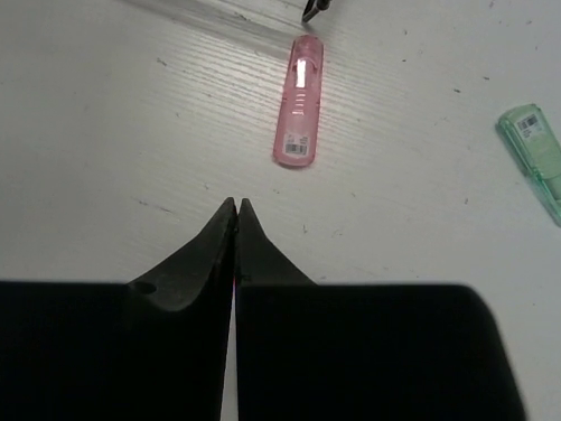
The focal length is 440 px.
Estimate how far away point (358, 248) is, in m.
0.288
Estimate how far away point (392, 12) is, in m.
0.294
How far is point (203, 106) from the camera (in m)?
0.292
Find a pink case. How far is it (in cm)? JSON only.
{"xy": [296, 134], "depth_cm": 27.8}
